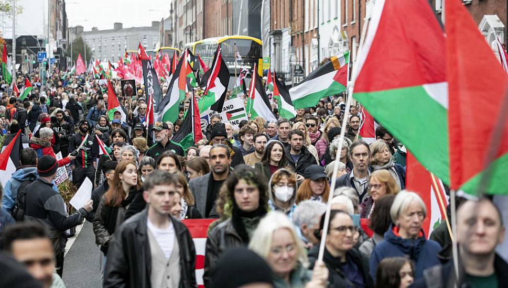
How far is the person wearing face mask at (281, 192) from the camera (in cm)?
639.5
